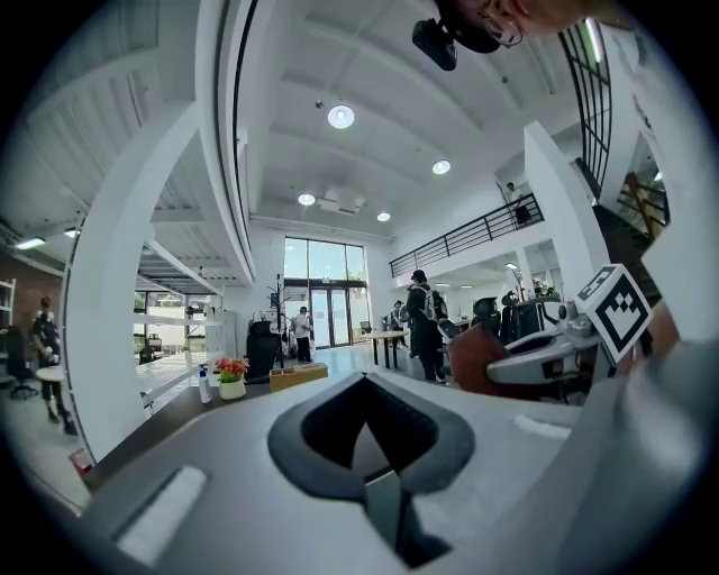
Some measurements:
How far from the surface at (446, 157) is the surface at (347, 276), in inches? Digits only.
200.8
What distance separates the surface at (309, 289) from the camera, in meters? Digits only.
5.691
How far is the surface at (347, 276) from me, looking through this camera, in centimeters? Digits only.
651.4
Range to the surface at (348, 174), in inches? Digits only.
170.5
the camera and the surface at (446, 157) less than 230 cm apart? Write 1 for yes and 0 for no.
0
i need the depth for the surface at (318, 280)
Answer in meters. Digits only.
5.886
